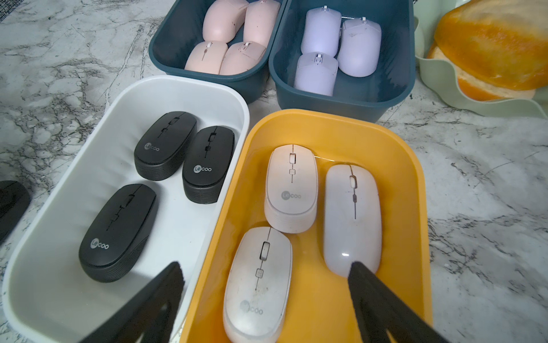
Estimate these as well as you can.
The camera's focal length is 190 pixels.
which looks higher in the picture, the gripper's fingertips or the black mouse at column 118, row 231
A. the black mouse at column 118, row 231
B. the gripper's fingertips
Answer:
A.
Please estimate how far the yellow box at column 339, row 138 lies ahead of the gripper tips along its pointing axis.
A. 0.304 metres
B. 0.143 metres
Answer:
B.
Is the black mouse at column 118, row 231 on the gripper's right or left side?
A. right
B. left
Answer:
B.
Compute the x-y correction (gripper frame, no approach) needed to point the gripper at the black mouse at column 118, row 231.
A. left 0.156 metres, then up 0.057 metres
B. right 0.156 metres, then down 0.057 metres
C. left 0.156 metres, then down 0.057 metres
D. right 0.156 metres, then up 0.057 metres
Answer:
C.
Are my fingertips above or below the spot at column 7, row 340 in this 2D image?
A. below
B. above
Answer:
B.
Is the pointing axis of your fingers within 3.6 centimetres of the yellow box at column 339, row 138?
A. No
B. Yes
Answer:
A.
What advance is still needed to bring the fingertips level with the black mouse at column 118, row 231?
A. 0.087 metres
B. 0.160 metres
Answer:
A.
